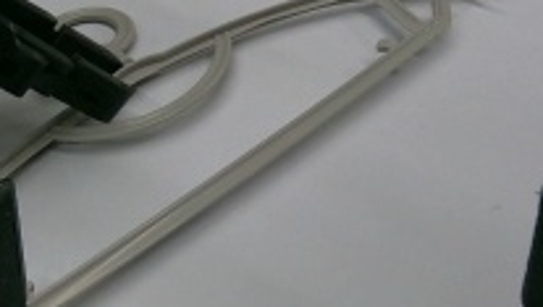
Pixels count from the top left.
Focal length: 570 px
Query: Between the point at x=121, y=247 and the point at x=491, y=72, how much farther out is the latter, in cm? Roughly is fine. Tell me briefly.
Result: Looks like 8 centimetres.
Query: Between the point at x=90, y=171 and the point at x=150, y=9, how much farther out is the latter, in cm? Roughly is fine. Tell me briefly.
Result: Looks like 10 centimetres.
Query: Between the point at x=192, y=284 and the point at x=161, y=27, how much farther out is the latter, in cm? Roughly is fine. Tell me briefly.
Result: Looks like 12 centimetres.
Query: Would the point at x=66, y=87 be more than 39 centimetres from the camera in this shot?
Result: No
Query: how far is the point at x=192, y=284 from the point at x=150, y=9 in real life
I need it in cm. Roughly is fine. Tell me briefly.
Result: They're about 21 centimetres apart.
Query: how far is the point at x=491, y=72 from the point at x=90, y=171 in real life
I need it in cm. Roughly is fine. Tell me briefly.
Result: approx 22 centimetres
